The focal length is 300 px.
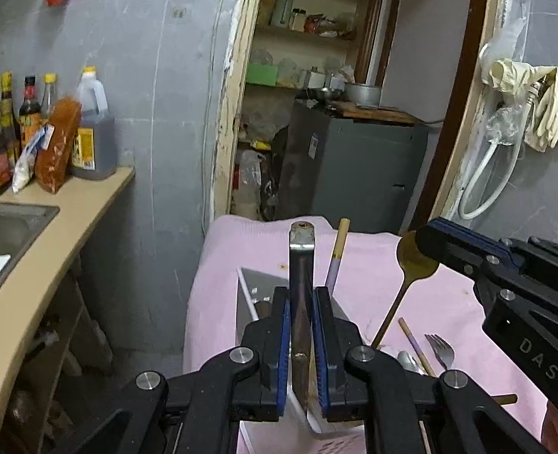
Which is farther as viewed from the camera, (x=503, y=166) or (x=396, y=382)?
(x=503, y=166)

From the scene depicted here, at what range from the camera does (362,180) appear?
120.6 cm

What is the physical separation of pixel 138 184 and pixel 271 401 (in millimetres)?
756

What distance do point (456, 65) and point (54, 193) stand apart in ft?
4.716

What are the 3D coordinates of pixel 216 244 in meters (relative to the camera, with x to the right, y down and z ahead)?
(-0.100, 0.028, 0.480)

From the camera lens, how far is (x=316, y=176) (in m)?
1.175

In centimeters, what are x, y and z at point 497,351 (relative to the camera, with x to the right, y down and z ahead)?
(32.3, 19.1, 33.8)

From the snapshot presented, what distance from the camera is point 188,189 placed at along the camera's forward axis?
2.460 feet

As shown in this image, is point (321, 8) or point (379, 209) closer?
point (379, 209)

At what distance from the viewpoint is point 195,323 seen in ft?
1.148

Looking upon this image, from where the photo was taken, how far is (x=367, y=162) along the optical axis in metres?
1.169

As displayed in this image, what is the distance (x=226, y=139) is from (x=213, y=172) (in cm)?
9.1

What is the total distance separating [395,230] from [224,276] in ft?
3.824

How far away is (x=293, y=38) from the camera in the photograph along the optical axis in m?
1.724

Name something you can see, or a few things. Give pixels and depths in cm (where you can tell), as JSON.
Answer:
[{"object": "white holder", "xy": [285, 442]}, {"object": "peeler", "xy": [301, 270], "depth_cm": 10.8}]

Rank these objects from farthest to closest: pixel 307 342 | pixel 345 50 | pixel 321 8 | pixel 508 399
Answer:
1. pixel 345 50
2. pixel 321 8
3. pixel 508 399
4. pixel 307 342

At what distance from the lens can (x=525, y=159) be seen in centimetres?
66.5

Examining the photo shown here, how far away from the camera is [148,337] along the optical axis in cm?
99.4
